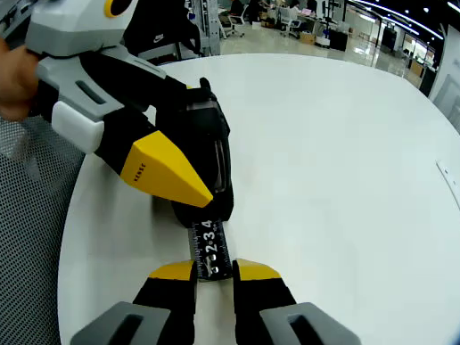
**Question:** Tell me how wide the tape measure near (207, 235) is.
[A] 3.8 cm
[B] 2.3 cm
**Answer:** B

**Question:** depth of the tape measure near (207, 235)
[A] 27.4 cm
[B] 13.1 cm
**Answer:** B

